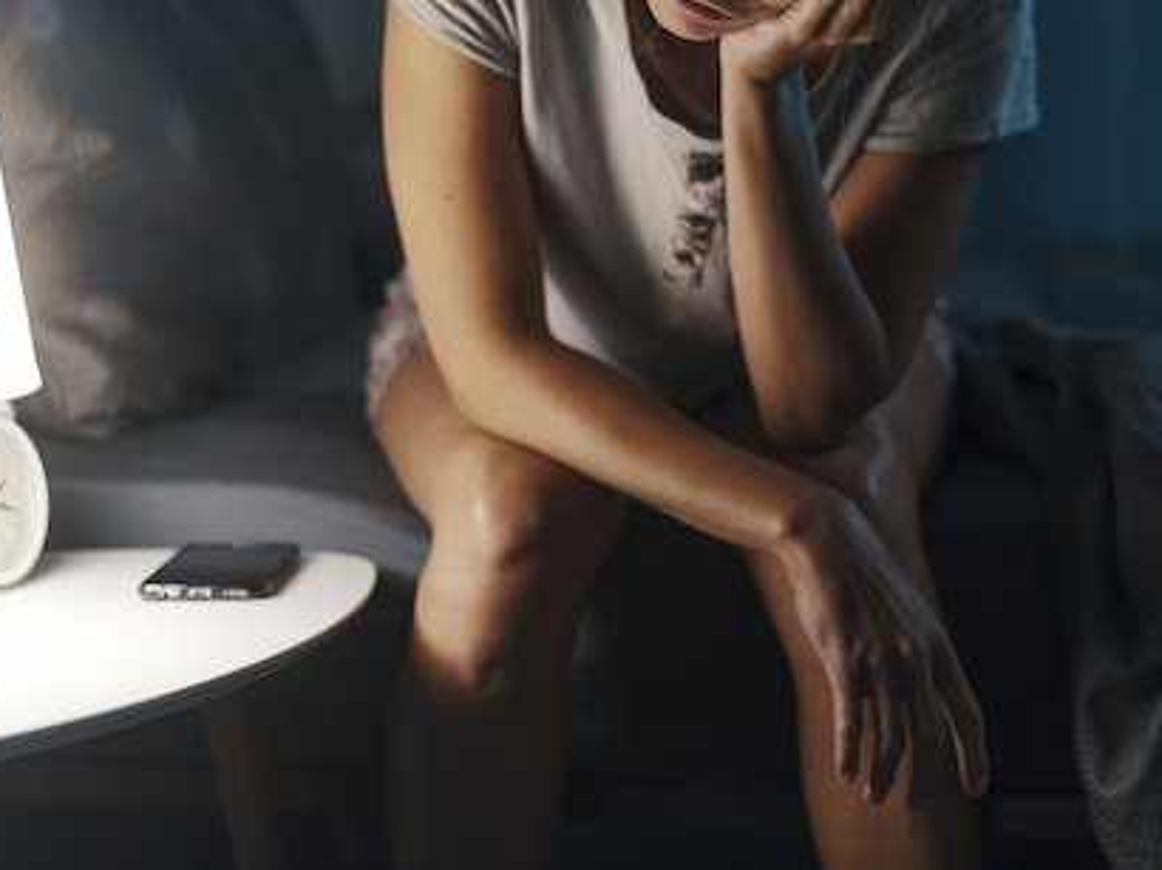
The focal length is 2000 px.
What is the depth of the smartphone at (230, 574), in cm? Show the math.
Edges: (149, 574), (295, 574)
Physical size parallel to the image plane ≈ 9.0 cm
Size in pixels = 295 - 149 = 146 px
Distance = focal length · physical size / size in pixels = 2000 · 9.0 / 146 = 123.3 cm
